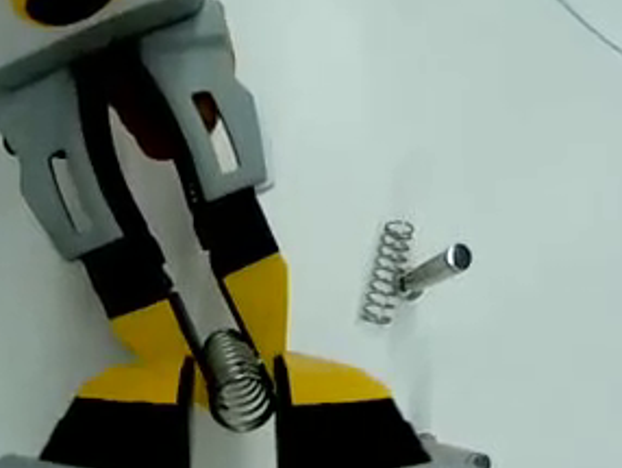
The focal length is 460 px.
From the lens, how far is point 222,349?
132 millimetres

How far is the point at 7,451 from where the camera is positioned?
17.2 centimetres

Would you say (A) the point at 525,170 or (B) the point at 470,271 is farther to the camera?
(A) the point at 525,170

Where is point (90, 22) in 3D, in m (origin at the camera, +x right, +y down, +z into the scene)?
(-0.058, -0.055, 0.102)

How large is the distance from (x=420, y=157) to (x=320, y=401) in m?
0.19

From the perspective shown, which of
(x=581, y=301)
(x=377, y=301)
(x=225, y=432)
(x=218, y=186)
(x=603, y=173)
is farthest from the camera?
(x=603, y=173)

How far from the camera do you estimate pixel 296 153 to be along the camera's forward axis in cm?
24.5

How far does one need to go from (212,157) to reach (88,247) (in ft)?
0.16

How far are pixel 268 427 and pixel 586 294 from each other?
20.1cm

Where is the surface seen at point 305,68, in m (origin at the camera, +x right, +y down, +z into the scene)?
(-0.002, -0.098, 0.263)

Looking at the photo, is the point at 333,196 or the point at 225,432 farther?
the point at 333,196

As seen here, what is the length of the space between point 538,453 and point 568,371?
0.166ft

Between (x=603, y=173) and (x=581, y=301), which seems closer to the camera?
(x=581, y=301)

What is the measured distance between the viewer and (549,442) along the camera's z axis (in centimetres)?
22.1

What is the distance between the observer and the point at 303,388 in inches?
3.75

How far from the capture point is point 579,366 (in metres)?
0.24

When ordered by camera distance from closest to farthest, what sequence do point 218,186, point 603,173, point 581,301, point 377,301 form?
point 218,186
point 377,301
point 581,301
point 603,173

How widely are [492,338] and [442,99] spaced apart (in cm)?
14.7

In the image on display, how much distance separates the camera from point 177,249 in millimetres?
219

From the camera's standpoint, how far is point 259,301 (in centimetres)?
14.3

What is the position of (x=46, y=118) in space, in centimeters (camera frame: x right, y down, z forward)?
(-8.1, -3.3, 12.2)

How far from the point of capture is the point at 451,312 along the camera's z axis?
234 millimetres
